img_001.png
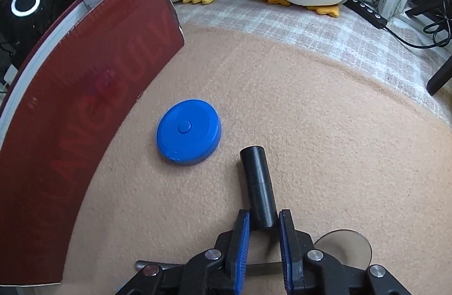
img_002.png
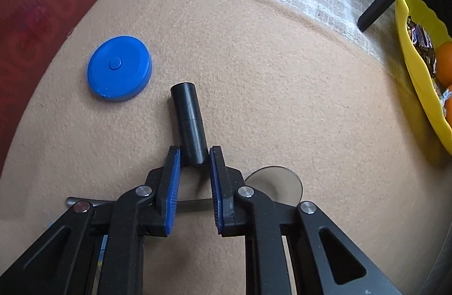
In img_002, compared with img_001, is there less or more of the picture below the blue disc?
more
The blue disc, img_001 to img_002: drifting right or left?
left
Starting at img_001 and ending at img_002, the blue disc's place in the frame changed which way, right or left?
left
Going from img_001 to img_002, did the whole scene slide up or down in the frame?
up
